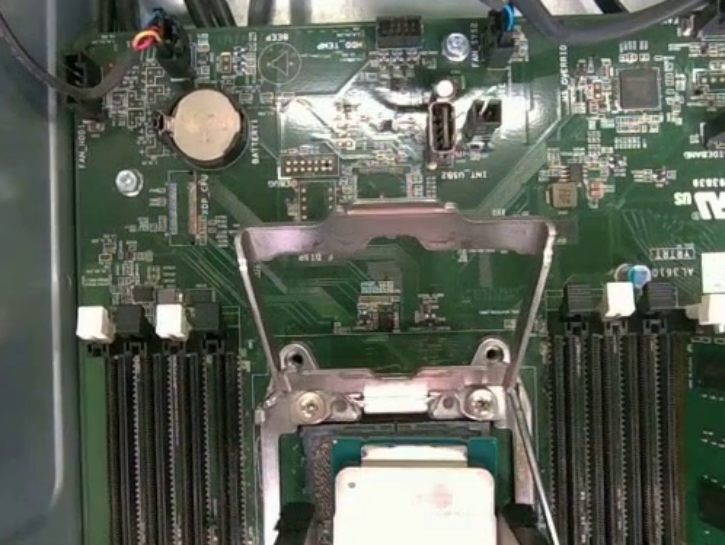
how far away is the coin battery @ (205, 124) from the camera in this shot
~163 mm
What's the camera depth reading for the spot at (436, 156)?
~165 mm
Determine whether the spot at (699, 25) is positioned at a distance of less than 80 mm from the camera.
no
